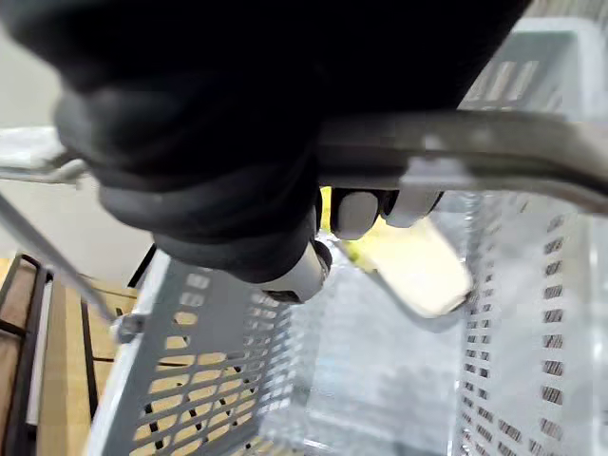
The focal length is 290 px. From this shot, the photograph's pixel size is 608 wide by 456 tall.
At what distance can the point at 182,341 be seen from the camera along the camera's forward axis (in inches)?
8.76

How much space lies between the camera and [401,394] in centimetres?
31.4

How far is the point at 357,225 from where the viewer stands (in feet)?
0.348

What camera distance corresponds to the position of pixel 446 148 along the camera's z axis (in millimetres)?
64

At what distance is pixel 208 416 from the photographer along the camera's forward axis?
0.761 ft

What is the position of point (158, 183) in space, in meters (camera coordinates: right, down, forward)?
(-0.028, -0.011, 0.058)

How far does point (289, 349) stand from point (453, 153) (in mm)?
324

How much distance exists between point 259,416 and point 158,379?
15.5cm

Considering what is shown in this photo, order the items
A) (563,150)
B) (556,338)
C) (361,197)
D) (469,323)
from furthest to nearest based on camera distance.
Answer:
1. (469,323)
2. (556,338)
3. (361,197)
4. (563,150)

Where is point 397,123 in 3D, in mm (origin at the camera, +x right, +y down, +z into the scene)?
(23, -27, 66)

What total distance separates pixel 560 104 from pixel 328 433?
353 millimetres

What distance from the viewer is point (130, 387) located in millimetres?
176

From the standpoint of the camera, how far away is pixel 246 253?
7.5 cm

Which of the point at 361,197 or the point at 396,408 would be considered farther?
the point at 396,408

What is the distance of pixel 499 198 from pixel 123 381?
0.334 metres

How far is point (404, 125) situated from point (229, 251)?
0.052 meters

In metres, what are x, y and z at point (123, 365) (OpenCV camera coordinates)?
(-0.108, 0.078, 0.178)

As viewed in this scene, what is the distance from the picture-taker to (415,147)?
0.213ft

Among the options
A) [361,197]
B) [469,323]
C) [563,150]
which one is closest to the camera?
[563,150]

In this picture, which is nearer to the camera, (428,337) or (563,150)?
(563,150)

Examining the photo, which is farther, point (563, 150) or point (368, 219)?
point (368, 219)

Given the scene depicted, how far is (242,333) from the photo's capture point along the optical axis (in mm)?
274

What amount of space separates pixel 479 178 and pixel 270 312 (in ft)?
0.911
